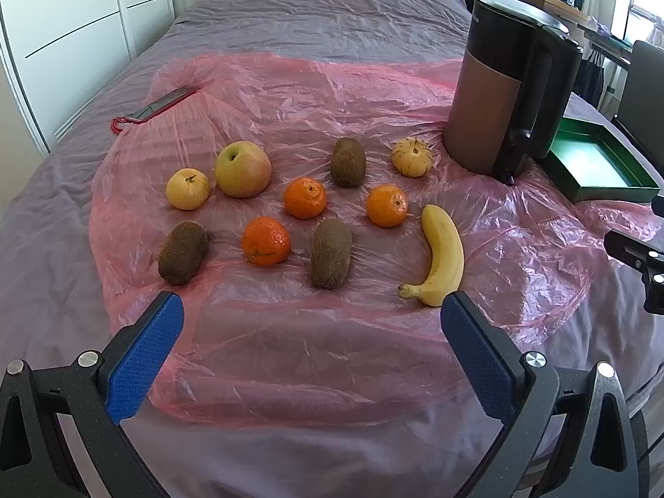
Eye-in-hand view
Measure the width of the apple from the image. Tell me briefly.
Close to 6.8 centimetres.
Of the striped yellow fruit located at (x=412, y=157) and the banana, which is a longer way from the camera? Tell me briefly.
It would be the striped yellow fruit.
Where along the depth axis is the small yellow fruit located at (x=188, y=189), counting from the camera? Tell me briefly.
It's roughly 33.1 centimetres from the lens.
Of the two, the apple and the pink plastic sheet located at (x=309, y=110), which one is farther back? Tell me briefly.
The farther one is the pink plastic sheet.
